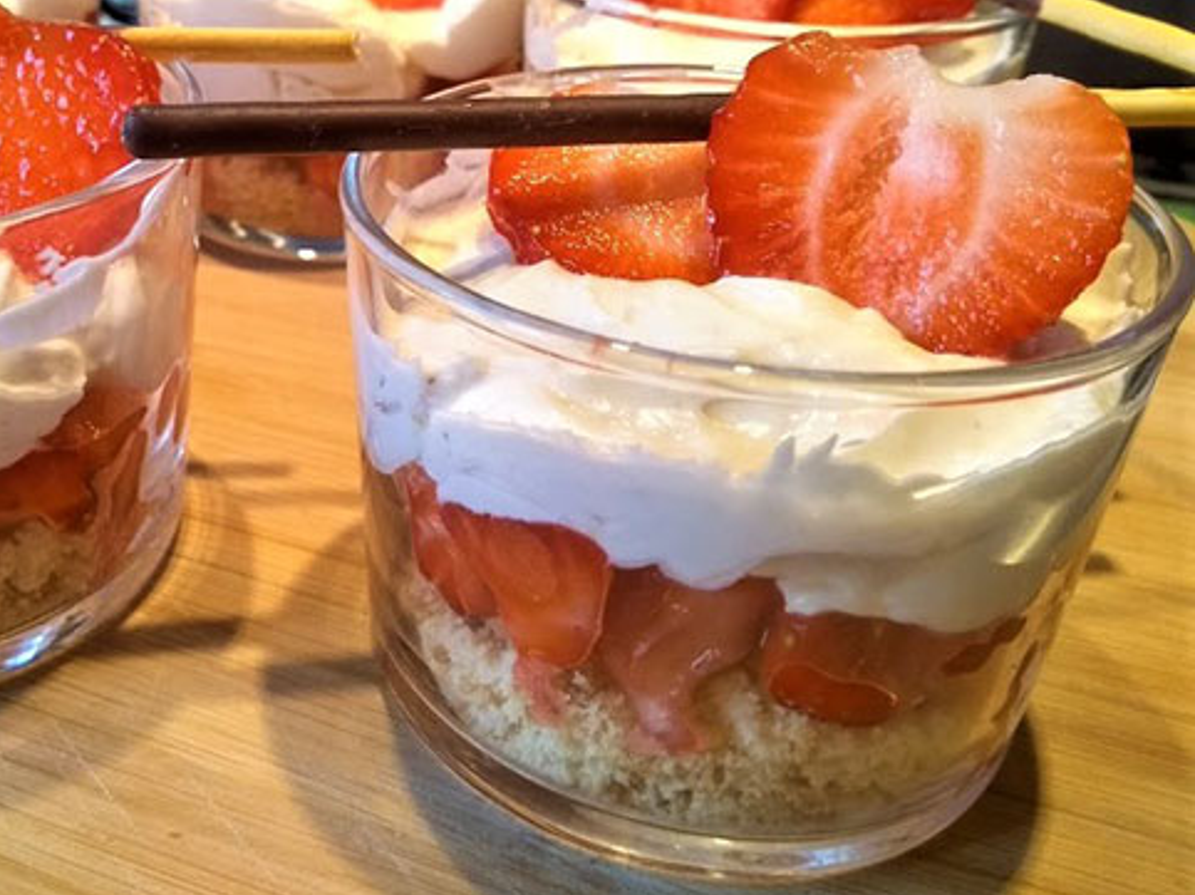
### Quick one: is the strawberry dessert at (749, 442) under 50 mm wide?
no

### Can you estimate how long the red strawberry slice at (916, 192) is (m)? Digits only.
0.046

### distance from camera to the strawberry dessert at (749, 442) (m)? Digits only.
0.232

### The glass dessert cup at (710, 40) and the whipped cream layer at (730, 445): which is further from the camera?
glass dessert cup

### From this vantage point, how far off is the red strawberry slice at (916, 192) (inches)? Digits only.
10.1

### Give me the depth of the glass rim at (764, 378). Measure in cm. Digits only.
22.8

